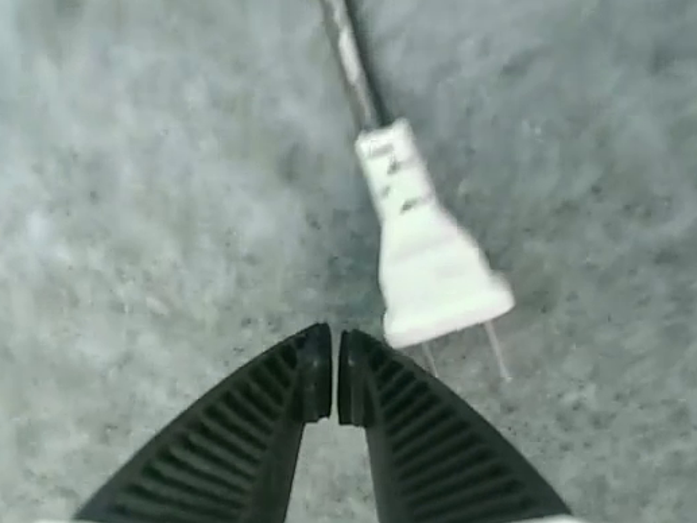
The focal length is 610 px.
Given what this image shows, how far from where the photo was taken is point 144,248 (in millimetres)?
124

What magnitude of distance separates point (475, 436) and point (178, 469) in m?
0.045

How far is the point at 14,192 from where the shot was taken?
0.120 meters

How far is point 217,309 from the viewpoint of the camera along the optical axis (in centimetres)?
12.9

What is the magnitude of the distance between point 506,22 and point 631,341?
0.231 ft

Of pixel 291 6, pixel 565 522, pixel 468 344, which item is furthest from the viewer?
pixel 468 344

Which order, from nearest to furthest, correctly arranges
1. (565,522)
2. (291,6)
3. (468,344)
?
1. (565,522)
2. (291,6)
3. (468,344)

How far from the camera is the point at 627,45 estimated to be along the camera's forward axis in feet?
0.338

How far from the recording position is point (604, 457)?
0.461 ft

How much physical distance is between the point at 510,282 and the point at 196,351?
0.224 ft

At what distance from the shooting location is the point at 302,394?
0.113 m

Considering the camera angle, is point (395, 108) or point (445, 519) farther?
point (395, 108)

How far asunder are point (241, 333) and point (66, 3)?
0.070 metres

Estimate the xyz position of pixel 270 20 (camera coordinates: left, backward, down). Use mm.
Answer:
(13, -104, -41)

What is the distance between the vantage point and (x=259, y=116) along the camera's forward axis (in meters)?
0.112

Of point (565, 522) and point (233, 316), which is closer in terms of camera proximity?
point (565, 522)

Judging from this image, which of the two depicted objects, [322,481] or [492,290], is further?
[322,481]

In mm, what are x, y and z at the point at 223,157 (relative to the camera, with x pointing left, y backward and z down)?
(24, -115, -20)

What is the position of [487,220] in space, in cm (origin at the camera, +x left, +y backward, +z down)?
(-2.7, -11.8, -0.8)

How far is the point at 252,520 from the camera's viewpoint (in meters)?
0.083

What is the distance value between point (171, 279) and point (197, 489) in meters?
0.052

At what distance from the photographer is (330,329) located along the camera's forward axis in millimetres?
130

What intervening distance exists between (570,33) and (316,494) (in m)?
0.115
